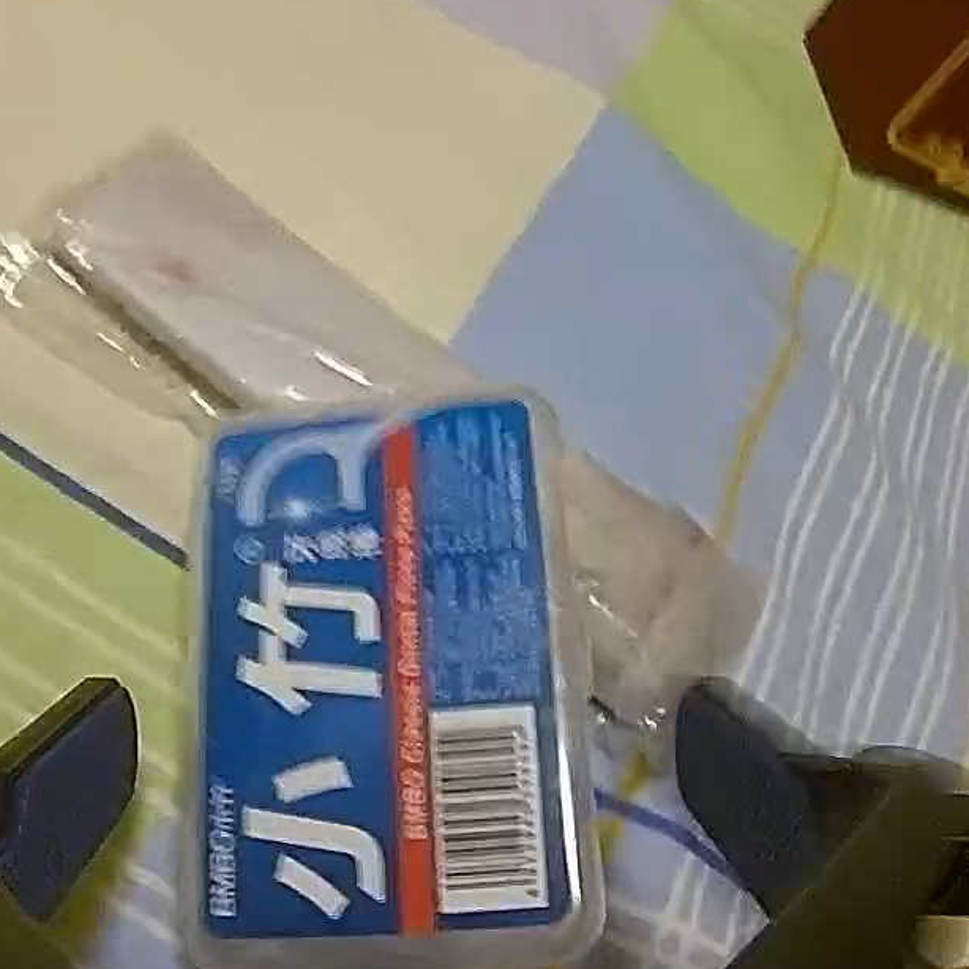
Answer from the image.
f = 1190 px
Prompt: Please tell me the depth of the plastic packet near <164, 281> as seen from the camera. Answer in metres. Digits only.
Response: 0.213

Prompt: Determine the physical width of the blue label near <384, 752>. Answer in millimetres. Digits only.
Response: 43

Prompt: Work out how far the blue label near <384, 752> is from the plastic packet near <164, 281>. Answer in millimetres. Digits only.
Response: 108

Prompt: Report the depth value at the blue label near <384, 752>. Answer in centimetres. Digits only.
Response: 13.6

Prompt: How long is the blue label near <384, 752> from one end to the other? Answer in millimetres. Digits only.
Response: 65

